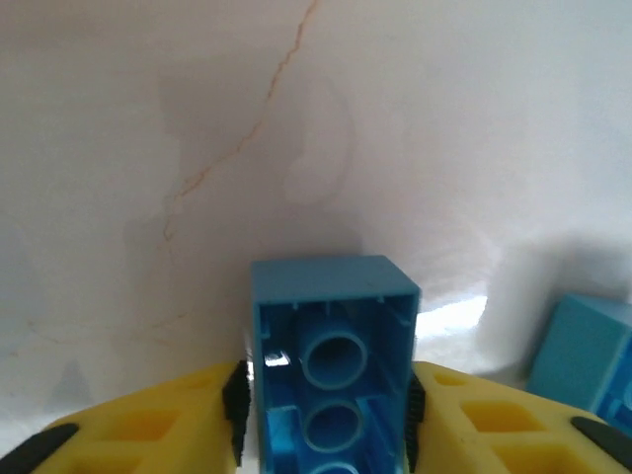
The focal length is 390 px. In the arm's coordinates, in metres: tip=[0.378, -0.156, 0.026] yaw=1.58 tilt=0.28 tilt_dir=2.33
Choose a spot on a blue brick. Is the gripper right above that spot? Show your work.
Blue brick: at (334, 318)
Spot straight below the gripper: (322, 380)
Offset right in the picture: about 0.001 m
Offset up in the picture: about 0.021 m
Picture right, in the arm's axes = (cos(yaw), sin(yaw)) = (cos(1.58), sin(1.58)) = (-0.009, 1.000)
Picture up, in the arm's axes = (-sin(yaw), cos(yaw)) = (-1.000, -0.009)
Move = offset right * picture right + offset up * picture up = 0.001 * (-0.009, 1.000) + 0.021 * (-1.000, -0.009) = (-0.021, 0.001) m
Goal = tip + move = (0.378, -0.156) + (-0.021, 0.001) = (0.357, -0.155) m
Length of the move = sqrt((-0.021)^2 + 0.001^2) = 0.021 m
Lined up (within 0.02 m)? 0.021 >= 0.02, so no
